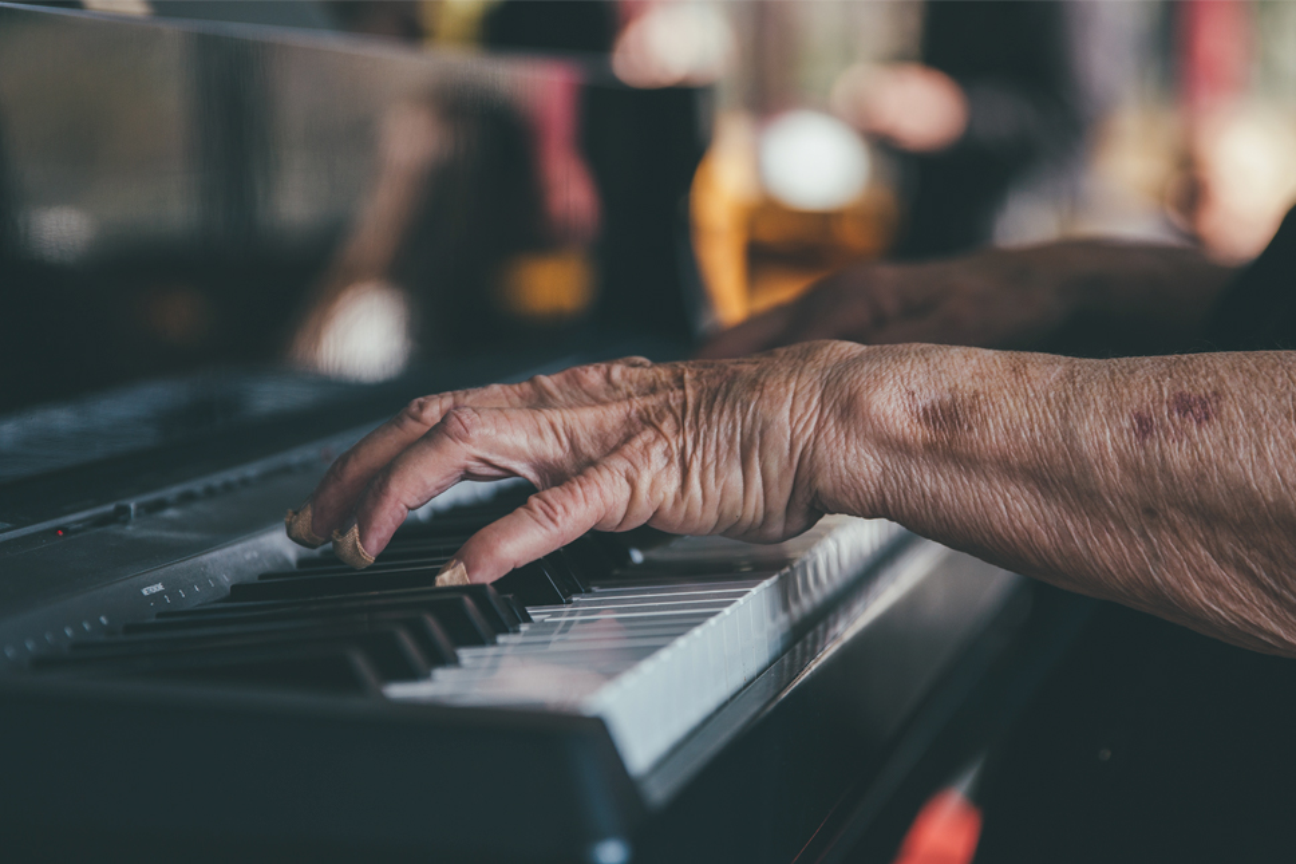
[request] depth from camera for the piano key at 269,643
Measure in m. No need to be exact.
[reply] 0.36 meters.
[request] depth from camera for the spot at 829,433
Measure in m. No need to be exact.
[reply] 0.42 meters.
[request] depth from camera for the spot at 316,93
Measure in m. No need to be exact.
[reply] 0.52 meters.
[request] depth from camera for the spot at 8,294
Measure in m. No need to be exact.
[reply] 0.43 meters.
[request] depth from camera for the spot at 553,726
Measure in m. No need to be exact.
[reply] 0.32 meters.
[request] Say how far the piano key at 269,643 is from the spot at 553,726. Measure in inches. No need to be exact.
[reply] 3 inches.
